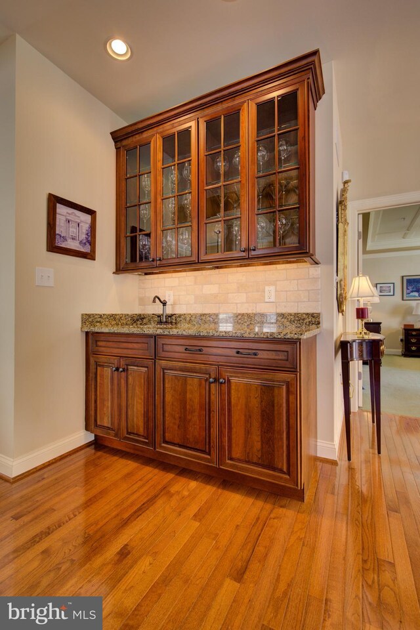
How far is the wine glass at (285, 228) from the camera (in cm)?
198.3
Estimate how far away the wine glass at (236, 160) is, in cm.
214.5
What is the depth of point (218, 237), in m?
2.217
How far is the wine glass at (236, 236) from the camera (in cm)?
214.6
